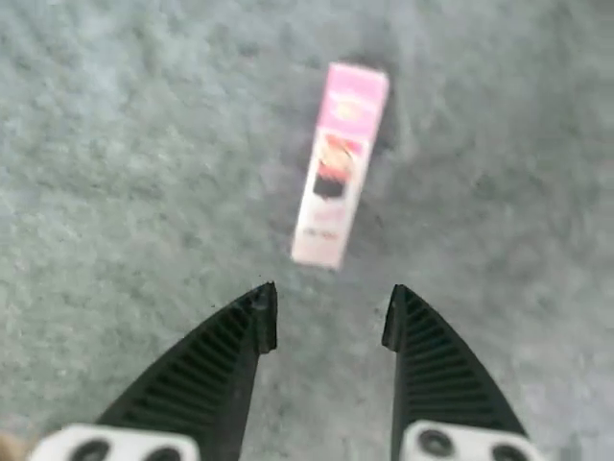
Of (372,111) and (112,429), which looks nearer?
(112,429)

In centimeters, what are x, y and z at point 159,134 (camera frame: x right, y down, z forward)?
(-5.0, -3.1, 14.0)

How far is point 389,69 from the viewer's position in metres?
0.134

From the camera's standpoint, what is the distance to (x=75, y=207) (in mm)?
148

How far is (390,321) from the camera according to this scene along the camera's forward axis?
0.119 metres

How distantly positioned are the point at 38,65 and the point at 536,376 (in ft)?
0.707

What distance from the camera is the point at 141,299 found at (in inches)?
6.37

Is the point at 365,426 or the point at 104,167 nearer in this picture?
the point at 104,167

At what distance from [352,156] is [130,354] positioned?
118 millimetres

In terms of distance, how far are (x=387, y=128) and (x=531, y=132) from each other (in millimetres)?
48

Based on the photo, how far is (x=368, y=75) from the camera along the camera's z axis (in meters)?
0.122

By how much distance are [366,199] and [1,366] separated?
0.159m

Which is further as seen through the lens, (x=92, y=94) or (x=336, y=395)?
(x=336, y=395)

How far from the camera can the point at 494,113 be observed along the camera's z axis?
0.460 feet

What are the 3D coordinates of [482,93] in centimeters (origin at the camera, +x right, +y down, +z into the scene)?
(5.3, -4.3, 13.8)

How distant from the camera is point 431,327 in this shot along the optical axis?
111 millimetres

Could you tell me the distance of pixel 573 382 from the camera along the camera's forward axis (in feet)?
0.607

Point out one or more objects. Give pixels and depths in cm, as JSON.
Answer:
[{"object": "pink box", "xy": [339, 163], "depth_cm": 12.9}]
